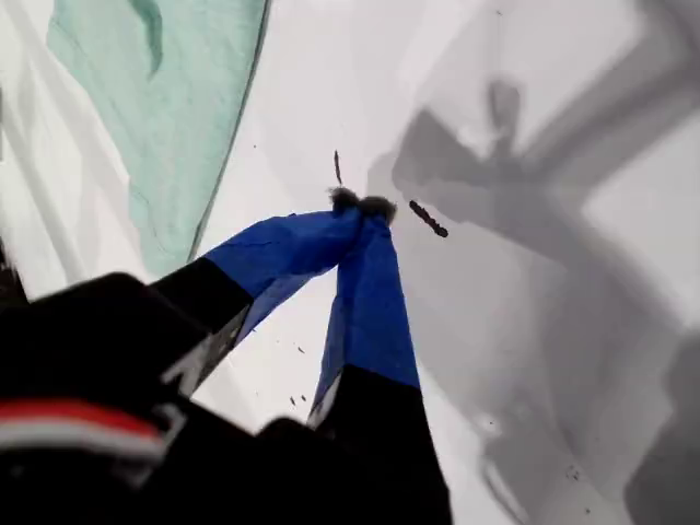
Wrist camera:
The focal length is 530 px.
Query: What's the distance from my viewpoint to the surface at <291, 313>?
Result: About 0.261 meters.
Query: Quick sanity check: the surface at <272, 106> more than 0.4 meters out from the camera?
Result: No.
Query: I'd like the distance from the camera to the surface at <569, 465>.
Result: About 0.170 meters.
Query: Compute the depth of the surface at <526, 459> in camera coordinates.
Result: About 0.181 meters.
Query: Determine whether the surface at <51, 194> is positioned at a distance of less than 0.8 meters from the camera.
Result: Yes.
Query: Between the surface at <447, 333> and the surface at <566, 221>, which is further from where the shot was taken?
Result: The surface at <447, 333>.
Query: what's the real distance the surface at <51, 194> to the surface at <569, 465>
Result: About 0.496 meters.
